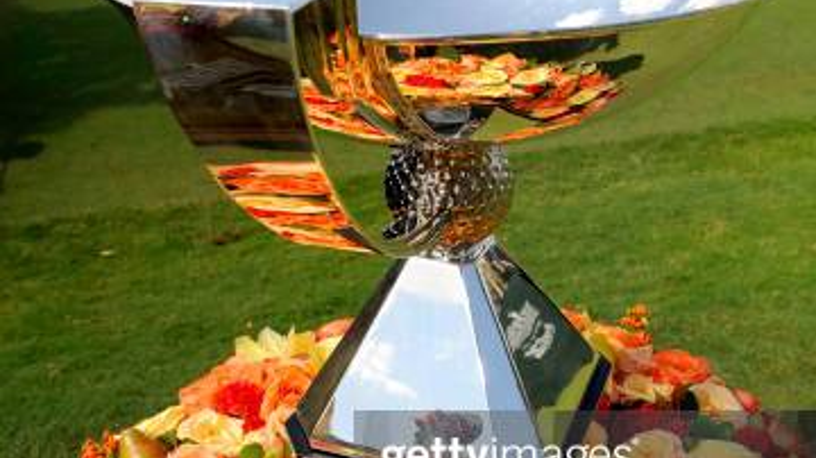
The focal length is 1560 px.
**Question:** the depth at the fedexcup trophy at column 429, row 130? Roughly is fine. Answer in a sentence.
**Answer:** It's roughly 84 cm from the lens.

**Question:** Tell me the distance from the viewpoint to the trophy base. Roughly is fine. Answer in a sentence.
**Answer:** Its depth is about 88 cm.

